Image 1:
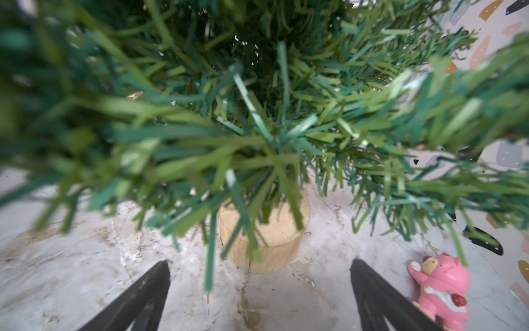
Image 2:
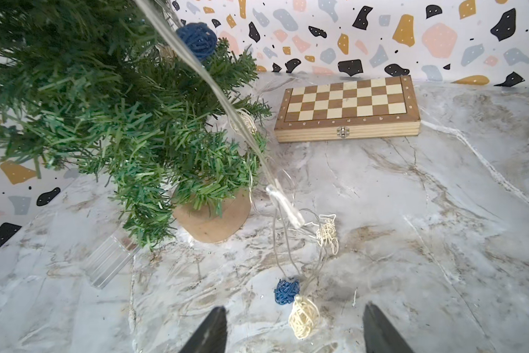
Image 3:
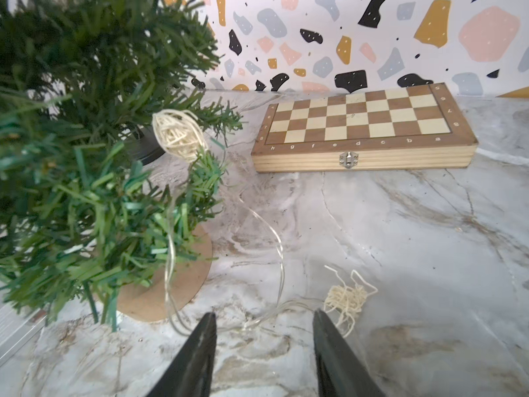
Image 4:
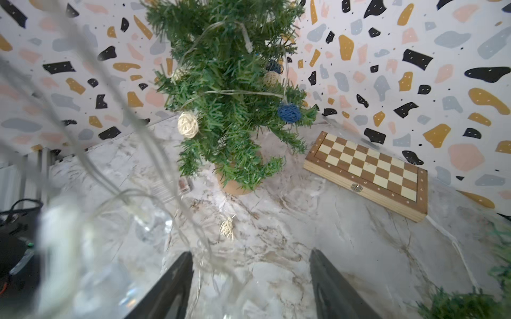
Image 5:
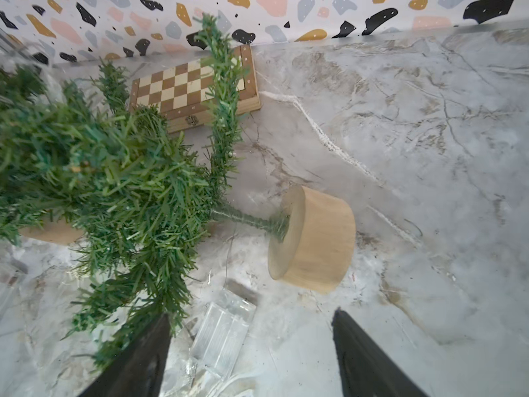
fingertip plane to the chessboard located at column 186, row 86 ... 0.374 metres
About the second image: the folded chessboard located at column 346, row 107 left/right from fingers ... 0.087 metres right
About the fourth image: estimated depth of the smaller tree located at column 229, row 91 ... 0.207 metres
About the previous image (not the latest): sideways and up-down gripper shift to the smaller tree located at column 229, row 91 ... 0.028 metres left / 0.060 metres up
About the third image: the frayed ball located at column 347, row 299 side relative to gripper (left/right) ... right
